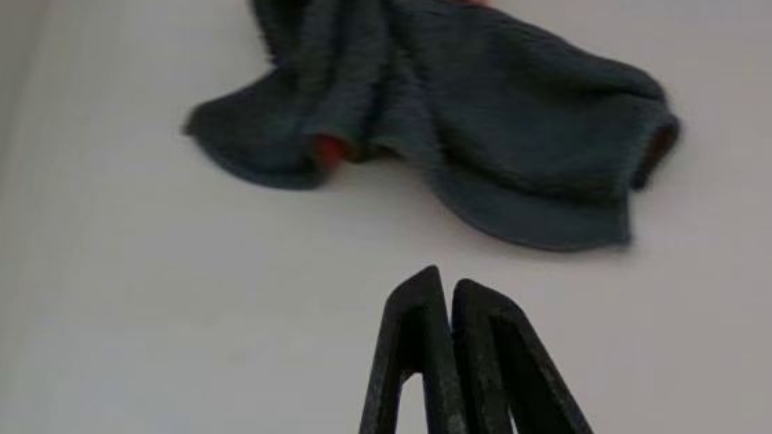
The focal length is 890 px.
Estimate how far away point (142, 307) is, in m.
0.31
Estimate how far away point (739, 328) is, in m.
0.30
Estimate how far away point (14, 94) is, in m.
0.35
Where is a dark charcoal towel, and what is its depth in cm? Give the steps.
Position in the image: (527, 120)
Opposite edges: (254, 10), (635, 188)
Span in the image = √((635 - 254)² + (188 - 10)²) = 421 px
Real span ≈ 16.2 cm
Depth = focal length × real span / span in the image = 890 × 16.2 / 421 = 34.2 cm
